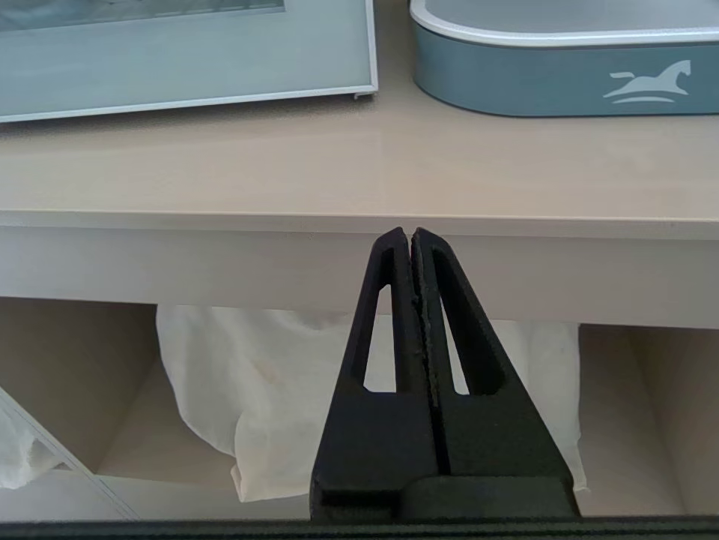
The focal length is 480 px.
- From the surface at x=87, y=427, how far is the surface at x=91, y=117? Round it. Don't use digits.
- forty-seven centimetres
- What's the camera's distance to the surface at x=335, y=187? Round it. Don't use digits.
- thirty-two centimetres
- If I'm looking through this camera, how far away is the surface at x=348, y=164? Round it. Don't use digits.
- thirty-four centimetres
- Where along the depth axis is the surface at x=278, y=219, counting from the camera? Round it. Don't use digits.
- thirty-one centimetres
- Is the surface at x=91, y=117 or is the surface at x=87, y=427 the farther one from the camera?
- the surface at x=87, y=427
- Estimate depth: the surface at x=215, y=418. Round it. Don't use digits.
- sixty-eight centimetres
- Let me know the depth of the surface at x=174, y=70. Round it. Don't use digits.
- thirty-seven centimetres
